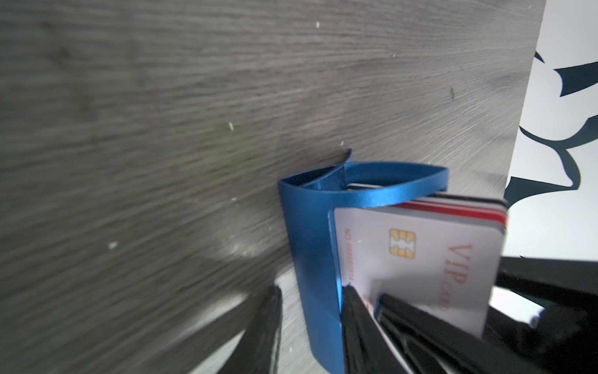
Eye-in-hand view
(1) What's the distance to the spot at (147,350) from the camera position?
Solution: 7.0 centimetres.
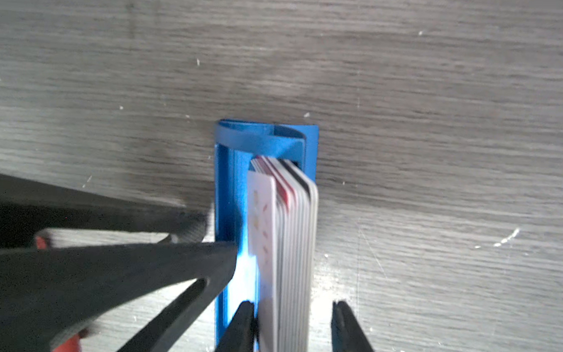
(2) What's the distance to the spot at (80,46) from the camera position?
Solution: 13.8 centimetres.
